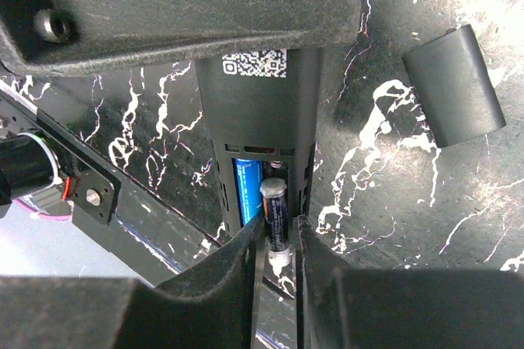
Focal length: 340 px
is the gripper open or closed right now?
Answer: It's mostly closed, with its fingers pinched together on something.
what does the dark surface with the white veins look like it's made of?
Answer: Black marble or marble-look stone
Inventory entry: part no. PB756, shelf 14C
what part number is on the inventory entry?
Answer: PB756
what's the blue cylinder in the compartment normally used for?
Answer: Powering small electronic devices
How far from the tips of my gripper is the black battery at pixel column 275, row 216? Reply in plain English.
Answer: About 0.013 meters from the black battery at pixel column 275, row 216.
